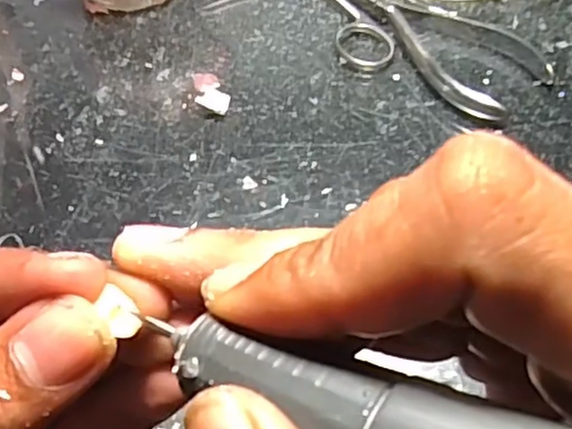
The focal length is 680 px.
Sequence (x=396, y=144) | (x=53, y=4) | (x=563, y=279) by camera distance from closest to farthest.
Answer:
(x=563, y=279), (x=396, y=144), (x=53, y=4)

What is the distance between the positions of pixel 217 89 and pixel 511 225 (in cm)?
23.8

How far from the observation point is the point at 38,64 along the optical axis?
1.052ft

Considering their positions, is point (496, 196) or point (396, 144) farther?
point (396, 144)

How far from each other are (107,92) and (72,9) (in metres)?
0.065

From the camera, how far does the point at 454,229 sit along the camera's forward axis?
0.259 feet

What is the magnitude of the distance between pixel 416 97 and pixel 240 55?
8.5cm

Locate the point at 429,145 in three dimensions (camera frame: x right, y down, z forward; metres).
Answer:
(0.061, -0.029, 0.286)

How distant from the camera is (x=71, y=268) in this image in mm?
122

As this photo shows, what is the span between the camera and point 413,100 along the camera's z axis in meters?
0.302

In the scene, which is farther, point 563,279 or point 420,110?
point 420,110

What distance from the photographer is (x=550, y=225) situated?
0.078 metres

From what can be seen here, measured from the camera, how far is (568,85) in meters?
0.302

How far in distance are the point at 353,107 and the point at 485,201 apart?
0.744 ft

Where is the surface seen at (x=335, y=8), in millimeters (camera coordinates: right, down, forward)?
(24, -102, 336)

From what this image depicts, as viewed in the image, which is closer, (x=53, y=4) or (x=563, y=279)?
(x=563, y=279)

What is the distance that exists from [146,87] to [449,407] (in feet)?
0.832

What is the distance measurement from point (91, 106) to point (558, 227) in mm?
260

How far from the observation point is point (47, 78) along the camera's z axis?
31.5 centimetres

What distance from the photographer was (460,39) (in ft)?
1.060

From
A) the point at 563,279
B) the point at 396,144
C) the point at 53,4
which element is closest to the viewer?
the point at 563,279

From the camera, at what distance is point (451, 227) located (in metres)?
0.079

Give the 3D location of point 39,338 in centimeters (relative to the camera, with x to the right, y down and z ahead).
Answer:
(-4.3, 2.2, 11.8)
